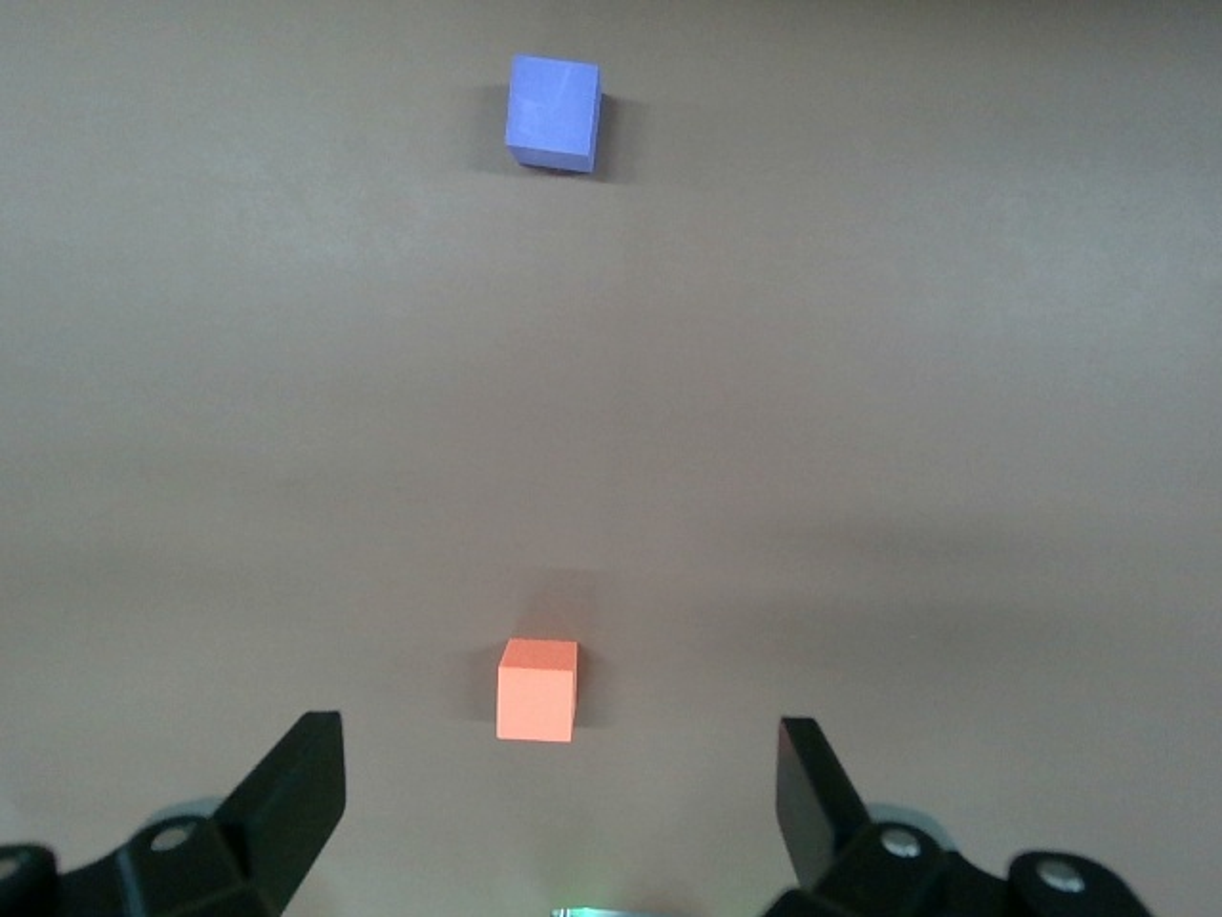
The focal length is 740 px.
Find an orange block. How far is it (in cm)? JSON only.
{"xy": [537, 696], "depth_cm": 59.7}
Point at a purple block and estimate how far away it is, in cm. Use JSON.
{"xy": [556, 113], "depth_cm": 51.0}
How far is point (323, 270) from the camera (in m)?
0.589
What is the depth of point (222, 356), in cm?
60.2
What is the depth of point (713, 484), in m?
0.622
